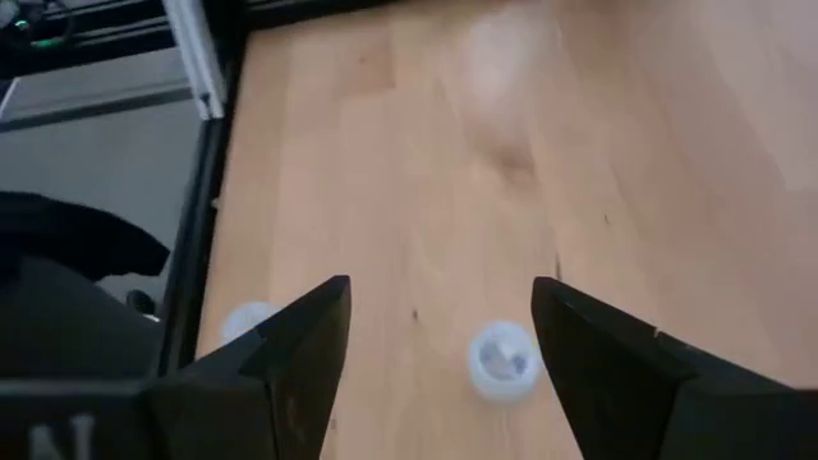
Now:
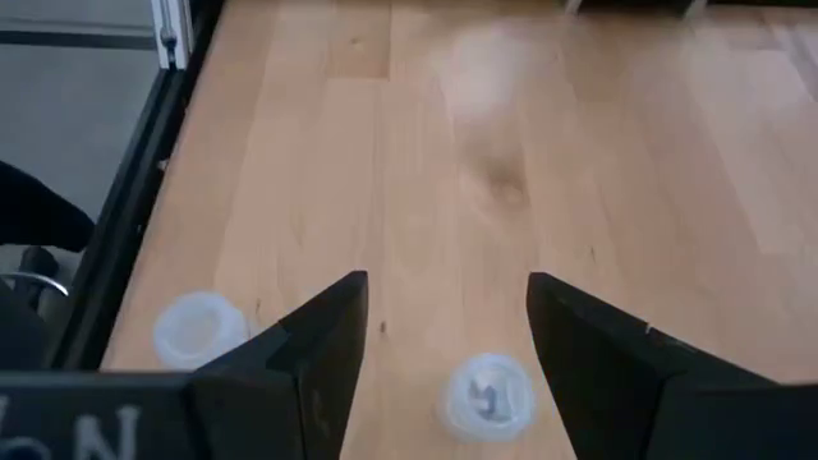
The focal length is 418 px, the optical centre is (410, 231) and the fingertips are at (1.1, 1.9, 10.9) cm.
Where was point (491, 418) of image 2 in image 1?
[500, 378]
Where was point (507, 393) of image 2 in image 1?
[511, 354]
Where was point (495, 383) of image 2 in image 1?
[501, 347]
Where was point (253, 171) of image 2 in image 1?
[289, 194]
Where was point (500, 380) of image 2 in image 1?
[505, 343]
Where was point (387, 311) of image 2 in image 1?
[417, 300]
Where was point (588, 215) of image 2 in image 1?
[600, 185]
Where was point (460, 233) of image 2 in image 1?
[476, 220]
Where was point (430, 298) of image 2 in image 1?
[453, 284]
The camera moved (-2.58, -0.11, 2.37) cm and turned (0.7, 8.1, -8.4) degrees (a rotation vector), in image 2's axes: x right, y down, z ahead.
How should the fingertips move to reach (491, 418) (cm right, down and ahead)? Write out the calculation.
Same point in image 1: (500, 378)
Lens distortion: small
Corrected for the turn = (500, 378) rotated by (-0.7, -8.1, 8.4) degrees = (418, 388)
Parallax in x = 418 − 491 = -73 px
Pixels from centre = 418 − 410 = 8 px
Depth = (focal length × move right − pixels from centre × move ahead) / parallax = (418 × (-2.58) − 8 × 2.37) / (-73) = (-1078.44 − 18.96) / (-73) = -1097.4 / (-73) = 15.0 cm
Right of the camera = (x − centre x) × depth / focal length = (491 − 410) × 15.0 / 418 = 2.9 cm
Down from the camera = (y − centre y) × depth / focal length = (418 − 231) × 15.0 / 418 = 6.7 cm
From the fingertips = (right, down, depth) − fingertips = (2.9, 6.7, 15.0) − (1.1, 1.9, 10.9) = (1.8, 4.8, 4.1) cm
Between the fingers? no
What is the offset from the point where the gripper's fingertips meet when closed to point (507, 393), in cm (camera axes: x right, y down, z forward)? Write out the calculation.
Same point in image 1: (511, 354)
Lens distortion: small
Corrected for the turn = (511, 354) rotated by (-0.7, -8.1, 8.4) degrees = (432, 366)
Parallax in x = 432 − 507 = -75 px
Pixels from centre = 432 − 410 = 22 px
Depth = (focal length × move right − pixels from centre × move ahead) / parallax = (418 × (-2.58) − 22 × 2.37) / (-75) = (-1078.44 − 52.14) / (-75) = -1130.58 / (-75) = 15.1 cm
Right of the camera = (x − centre x) × depth / focal length = (507 − 410) × 15.1 / 418 = 3.5 cm
Down from the camera = (y − centre y) × depth / focal length = (393 − 231) × 15.1 / 418 = 5.9 cm
From the fingertips = (right, down, depth) − fingertips = (3.5, 5.9, 15.1) − (1.1, 1.9, 10.9) = (2.4, 4.0, 4.2) cm
Between the fingers? no
